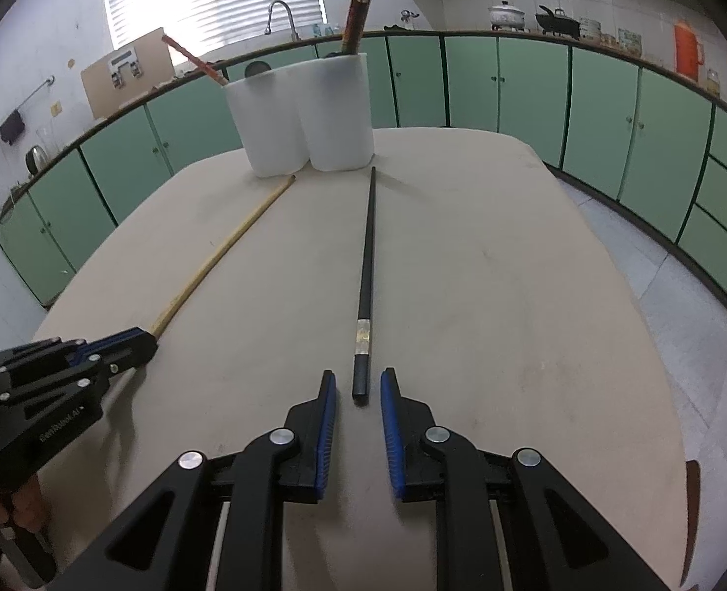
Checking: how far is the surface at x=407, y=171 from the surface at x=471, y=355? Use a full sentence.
The segment joining the surface at x=407, y=171 and the surface at x=471, y=355 has a length of 20.5 centimetres.

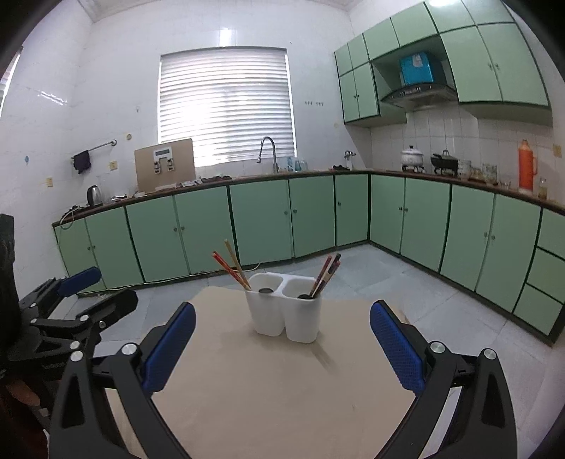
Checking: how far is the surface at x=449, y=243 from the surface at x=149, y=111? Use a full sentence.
The segment joining the surface at x=449, y=243 and the surface at x=149, y=111 has a length of 288.9 centimetres.

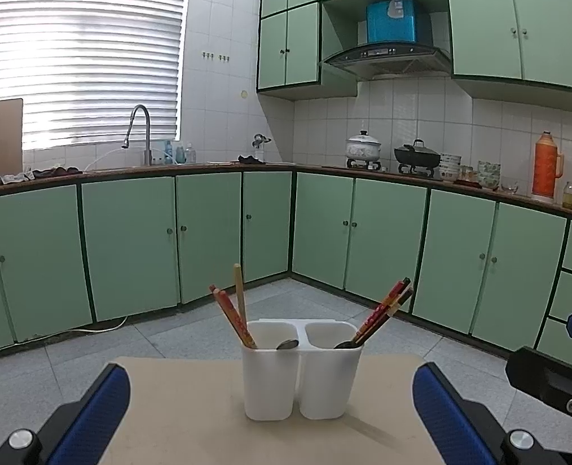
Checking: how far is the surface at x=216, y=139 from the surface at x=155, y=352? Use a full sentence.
The segment joining the surface at x=216, y=139 and the surface at x=155, y=352 has a length of 160.4 centimetres.

